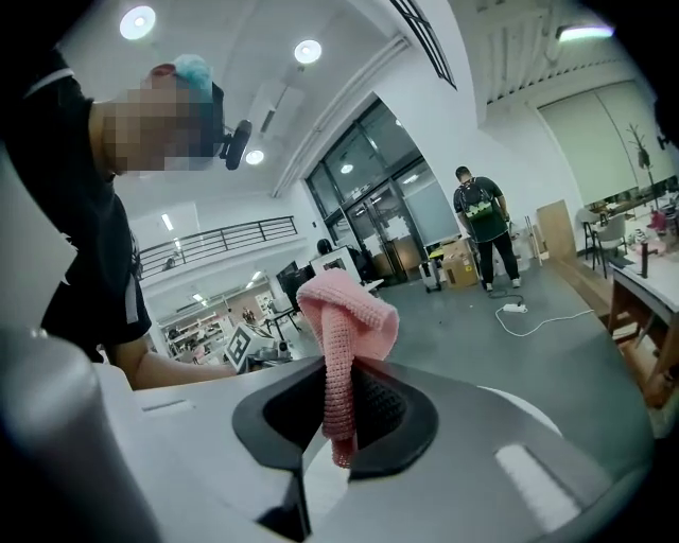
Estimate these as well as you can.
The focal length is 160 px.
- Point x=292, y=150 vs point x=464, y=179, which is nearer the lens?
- Point x=464, y=179.
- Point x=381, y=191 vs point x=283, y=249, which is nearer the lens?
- Point x=381, y=191.
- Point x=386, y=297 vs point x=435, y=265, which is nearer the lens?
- Point x=435, y=265.
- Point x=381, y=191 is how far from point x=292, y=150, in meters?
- Around 3.25 m.
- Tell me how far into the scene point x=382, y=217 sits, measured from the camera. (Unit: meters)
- Around 3.85 m.
